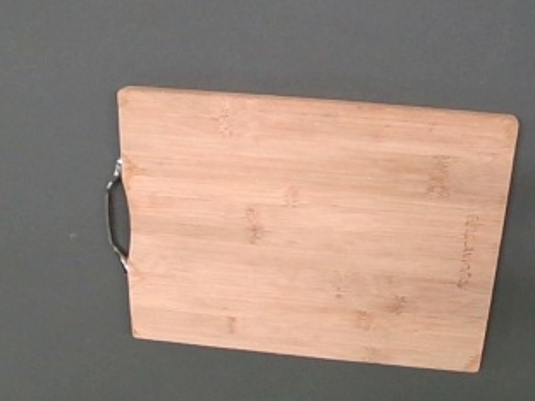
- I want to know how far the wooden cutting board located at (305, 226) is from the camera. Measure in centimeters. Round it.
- About 58 centimeters from the camera.
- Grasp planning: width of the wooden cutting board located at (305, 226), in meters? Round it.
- It's about 0.32 meters across.
